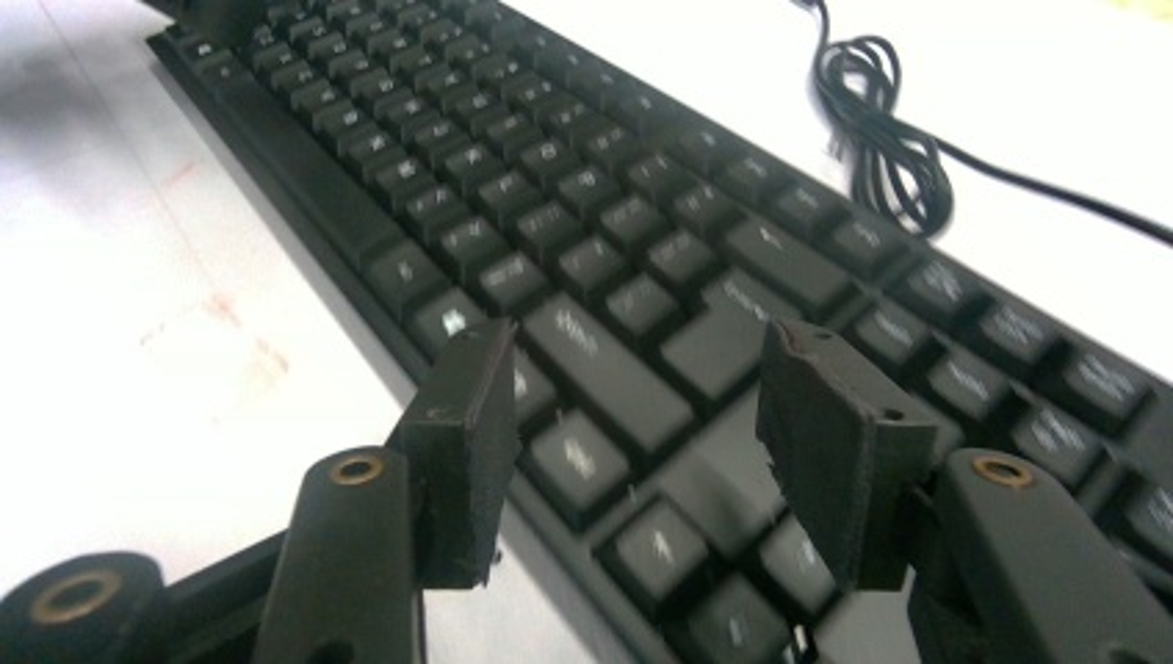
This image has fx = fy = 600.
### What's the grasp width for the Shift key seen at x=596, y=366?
0.016 metres.

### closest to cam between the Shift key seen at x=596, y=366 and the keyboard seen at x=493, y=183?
The Shift key.

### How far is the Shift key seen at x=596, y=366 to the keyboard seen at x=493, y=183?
0.071 metres.

